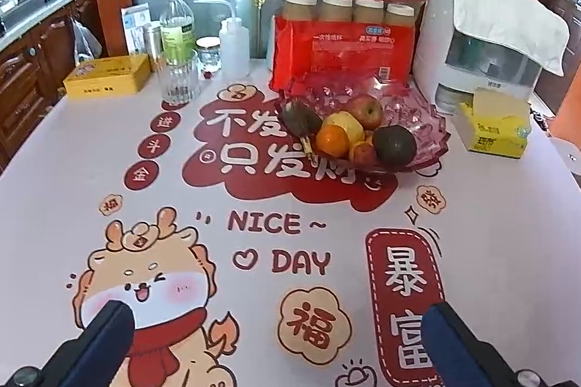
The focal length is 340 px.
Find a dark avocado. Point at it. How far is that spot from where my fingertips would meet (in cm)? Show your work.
Where the fingertips would meet: at (273, 296), depth ≈ 13.1 cm
Dark avocado: at (393, 145), depth ≈ 40.5 cm
Forward = object depth - fingertip depth = 40.5 - 13.1 = 27.4 cm
Right of the fingertips ≈ 15.0 cm
Down from the fingertips ≈ -11.3 cm
Straight-line distance = √(forward² + right² + down²) = √(27.4² + 15.0² + (-11.3)²) = 33.2 cm
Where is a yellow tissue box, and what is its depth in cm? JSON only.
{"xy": [495, 129], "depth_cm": 52.1}
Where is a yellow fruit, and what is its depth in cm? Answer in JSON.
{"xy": [345, 124], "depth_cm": 46.7}
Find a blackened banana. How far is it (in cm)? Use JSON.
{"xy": [301, 120], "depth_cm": 42.7}
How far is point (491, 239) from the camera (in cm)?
42.9
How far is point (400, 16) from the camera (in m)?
0.545
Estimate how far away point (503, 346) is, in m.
0.324
